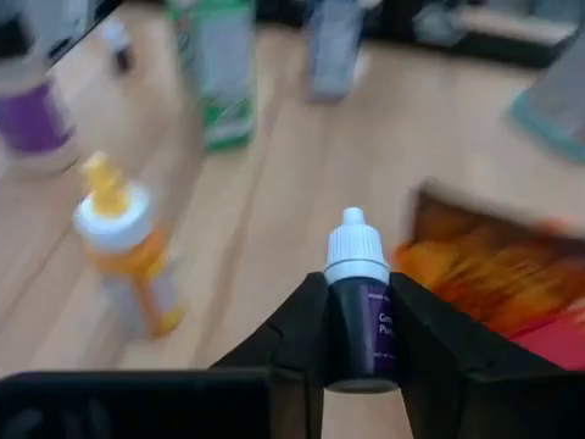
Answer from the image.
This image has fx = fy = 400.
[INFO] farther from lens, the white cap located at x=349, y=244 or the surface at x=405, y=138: The surface at x=405, y=138
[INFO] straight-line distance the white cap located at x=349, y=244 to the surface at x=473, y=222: 3.0 in
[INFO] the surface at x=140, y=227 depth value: 6.9 in
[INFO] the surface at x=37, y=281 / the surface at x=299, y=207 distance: 7.1 in
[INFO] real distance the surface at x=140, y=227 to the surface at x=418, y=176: 9.9 in
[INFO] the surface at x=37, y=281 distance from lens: 9.9 in
